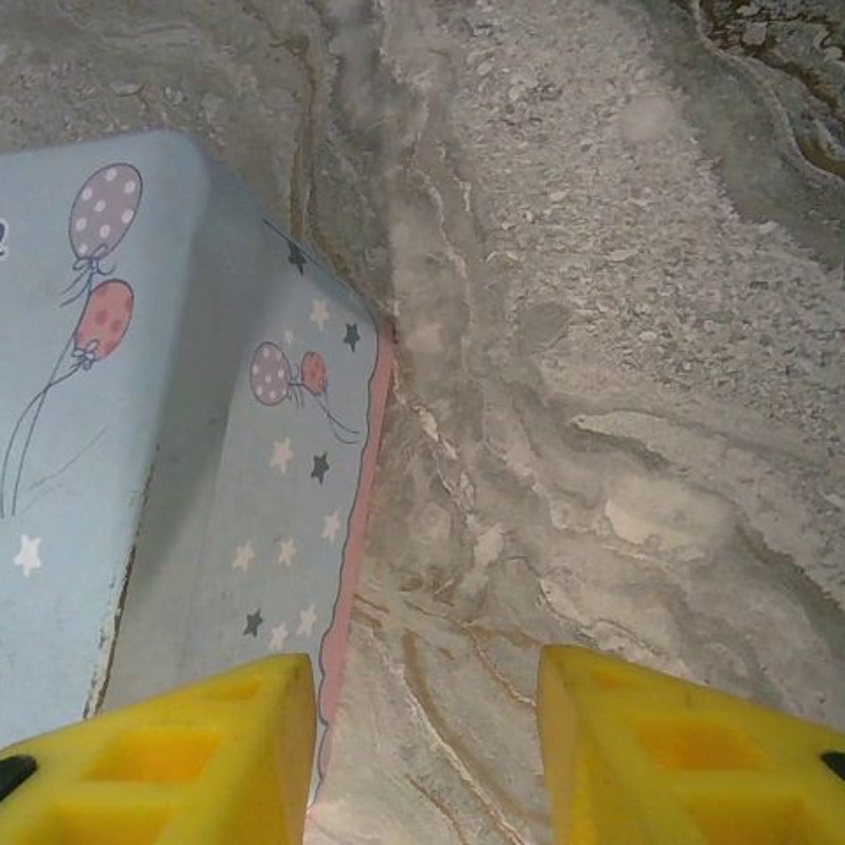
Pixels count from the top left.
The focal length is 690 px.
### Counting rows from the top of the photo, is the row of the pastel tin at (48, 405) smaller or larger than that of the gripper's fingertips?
Smaller.

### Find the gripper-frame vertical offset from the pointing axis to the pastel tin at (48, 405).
2.9 cm up.

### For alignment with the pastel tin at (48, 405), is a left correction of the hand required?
Yes.

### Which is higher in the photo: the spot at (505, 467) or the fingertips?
The spot at (505, 467).

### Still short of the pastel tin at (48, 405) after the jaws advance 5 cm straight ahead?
No.

